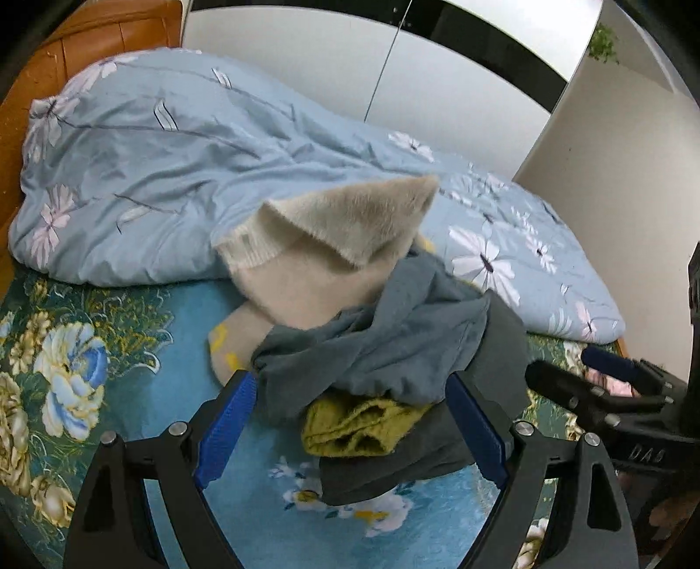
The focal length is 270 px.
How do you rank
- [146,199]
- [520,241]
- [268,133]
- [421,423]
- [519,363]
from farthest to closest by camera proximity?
[520,241] → [268,133] → [146,199] → [519,363] → [421,423]

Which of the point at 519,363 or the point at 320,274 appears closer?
the point at 519,363

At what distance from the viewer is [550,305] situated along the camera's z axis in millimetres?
518

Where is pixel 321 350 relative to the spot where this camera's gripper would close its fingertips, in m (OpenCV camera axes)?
(-0.025, 0.015, 0.109)

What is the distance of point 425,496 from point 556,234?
1042mm

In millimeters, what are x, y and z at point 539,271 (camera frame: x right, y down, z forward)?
(508, -64, 587)

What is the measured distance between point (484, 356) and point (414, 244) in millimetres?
189

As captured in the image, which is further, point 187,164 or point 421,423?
point 187,164

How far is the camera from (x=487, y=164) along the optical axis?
1231mm

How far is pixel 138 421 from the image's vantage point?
0.735 feet

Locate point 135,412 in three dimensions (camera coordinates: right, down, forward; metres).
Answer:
(-0.262, 0.143, 0.228)

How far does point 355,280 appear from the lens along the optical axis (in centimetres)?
36.9

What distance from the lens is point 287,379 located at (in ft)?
0.80

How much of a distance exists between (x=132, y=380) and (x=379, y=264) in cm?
37.5

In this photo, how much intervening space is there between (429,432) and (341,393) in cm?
9.7

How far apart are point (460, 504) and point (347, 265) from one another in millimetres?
383

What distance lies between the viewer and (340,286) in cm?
36.7

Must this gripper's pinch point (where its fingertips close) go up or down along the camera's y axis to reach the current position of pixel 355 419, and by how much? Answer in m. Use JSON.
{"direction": "down", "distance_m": 0.077}

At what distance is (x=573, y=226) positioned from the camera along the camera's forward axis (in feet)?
5.34

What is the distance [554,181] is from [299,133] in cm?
251.5

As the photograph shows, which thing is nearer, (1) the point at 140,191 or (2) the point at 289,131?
(1) the point at 140,191

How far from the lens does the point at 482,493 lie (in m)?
0.28

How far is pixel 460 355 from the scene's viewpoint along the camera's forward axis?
0.911ft

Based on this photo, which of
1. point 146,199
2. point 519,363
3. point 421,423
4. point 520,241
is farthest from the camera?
point 520,241

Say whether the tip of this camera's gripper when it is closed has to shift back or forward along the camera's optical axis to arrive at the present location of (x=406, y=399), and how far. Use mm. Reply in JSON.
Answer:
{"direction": "forward", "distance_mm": 103}

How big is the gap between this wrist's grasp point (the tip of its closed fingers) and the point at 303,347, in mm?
136

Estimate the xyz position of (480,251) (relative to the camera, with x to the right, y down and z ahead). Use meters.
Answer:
(0.283, -0.096, 0.528)
